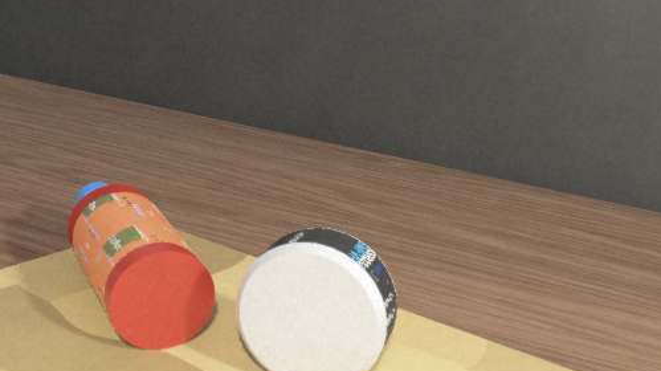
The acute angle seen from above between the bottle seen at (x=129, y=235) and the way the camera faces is 26°.
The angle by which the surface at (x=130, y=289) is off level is 90°.
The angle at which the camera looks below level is 17°.
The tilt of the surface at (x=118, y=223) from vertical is 66°.
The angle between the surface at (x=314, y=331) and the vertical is 0°.
